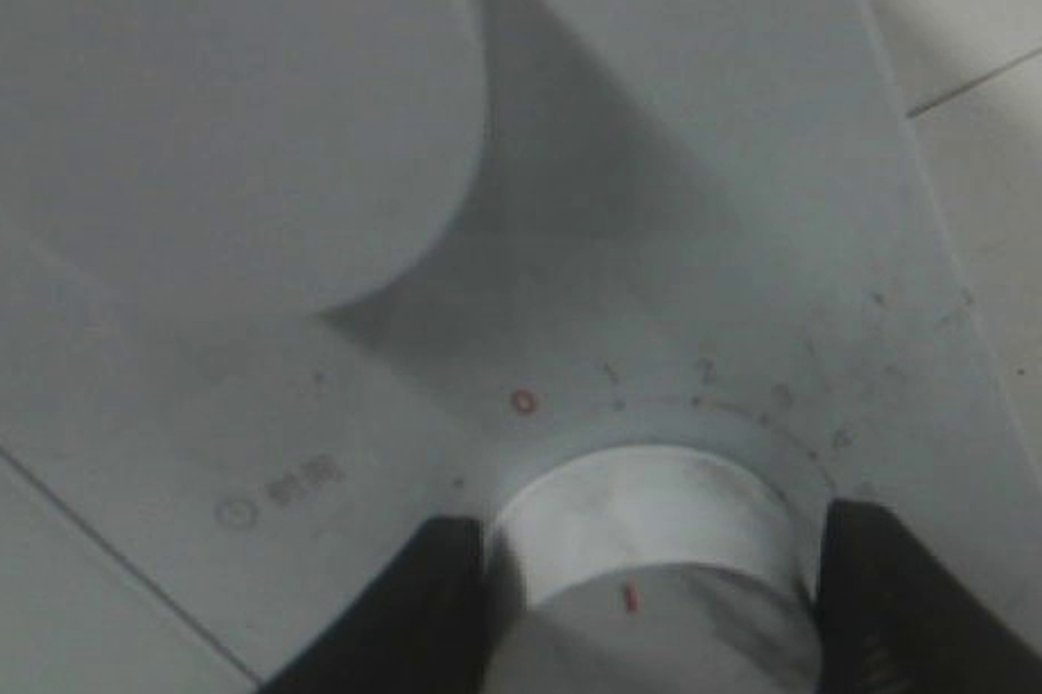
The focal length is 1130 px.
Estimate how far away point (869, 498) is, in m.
0.134
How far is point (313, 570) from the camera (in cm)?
12.7
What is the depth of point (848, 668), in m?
0.102
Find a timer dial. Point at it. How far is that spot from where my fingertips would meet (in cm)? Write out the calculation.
Where the fingertips would meet: at (644, 589), depth: about 12.0 cm
Timer dial: at (638, 679), depth: about 11.3 cm
Forward = object depth - fingertip depth = 11.3 - 12.0 = -0.7 cm
Right of the fingertips: about -0.1 cm
Down from the fingertips: about 0.7 cm
Distance = sqrt(forward^2 + right^2 + down^2) = sqrt((-0.7)^2 + (-0.1)^2 + 0.7^2) = 1.0 cm
